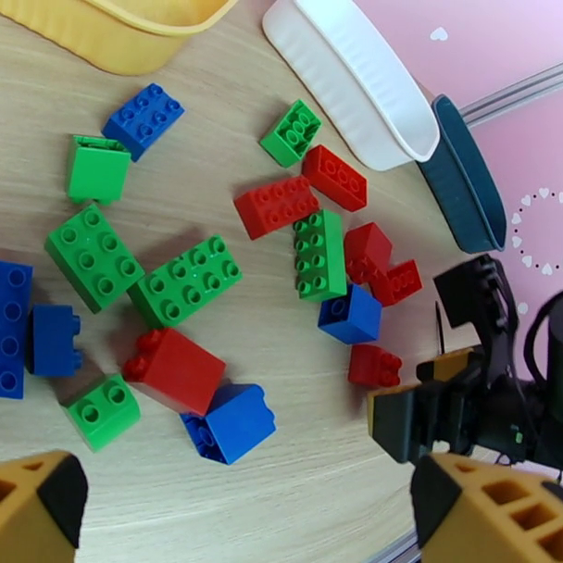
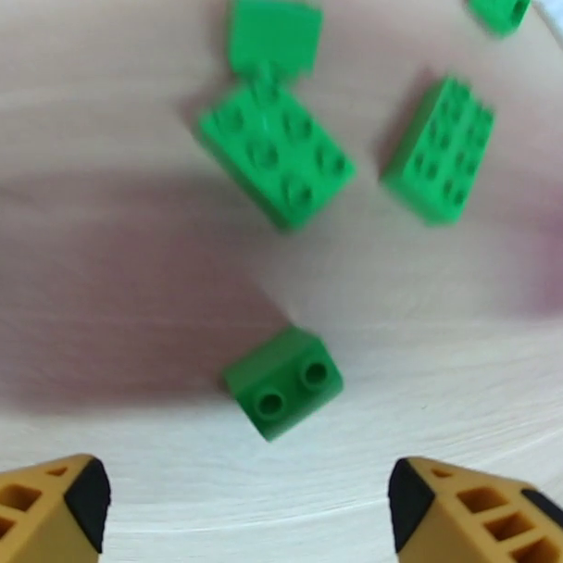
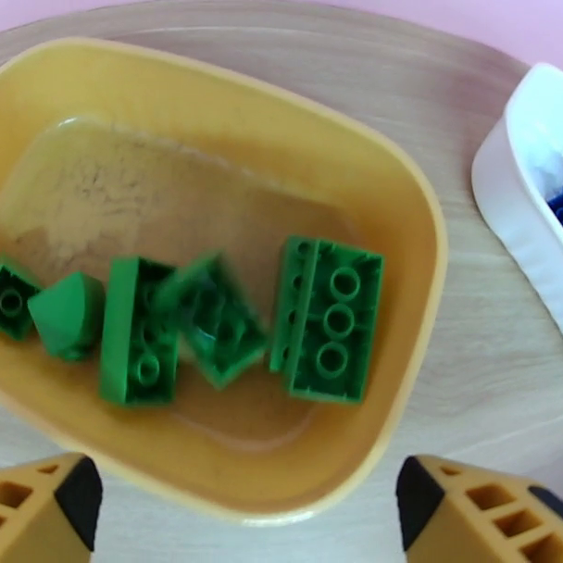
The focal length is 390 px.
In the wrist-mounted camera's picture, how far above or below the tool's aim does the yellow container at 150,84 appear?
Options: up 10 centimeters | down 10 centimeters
up 10 centimeters
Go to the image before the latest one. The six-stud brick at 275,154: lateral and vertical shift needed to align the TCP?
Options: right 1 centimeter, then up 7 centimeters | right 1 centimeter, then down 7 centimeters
right 1 centimeter, then up 7 centimeters
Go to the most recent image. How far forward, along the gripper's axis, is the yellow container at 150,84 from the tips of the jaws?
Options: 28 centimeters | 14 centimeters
14 centimeters
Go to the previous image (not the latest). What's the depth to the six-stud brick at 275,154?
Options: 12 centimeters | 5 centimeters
12 centimeters
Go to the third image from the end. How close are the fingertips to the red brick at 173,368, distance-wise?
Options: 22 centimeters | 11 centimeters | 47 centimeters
11 centimeters
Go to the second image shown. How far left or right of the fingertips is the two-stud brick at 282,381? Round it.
right 1 centimeter
